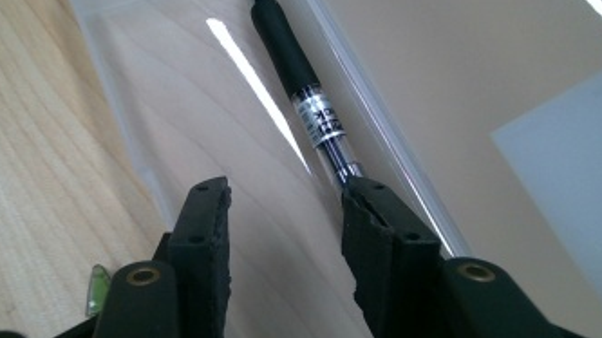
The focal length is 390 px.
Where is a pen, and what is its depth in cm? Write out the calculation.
Position in the image: (311, 103)
Edge pixels: (284, 85), (313, 70)
Apparent size = √((313 - 284)² + (85 - 70)²) = 33 px
Real size ≈ 1.1 cm
Depth = focal length · real size / apparent size = 390 · 1.1 / 33 = 13.0 cm
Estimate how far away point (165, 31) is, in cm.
14.5
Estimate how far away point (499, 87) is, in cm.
15.1
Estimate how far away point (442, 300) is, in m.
0.066
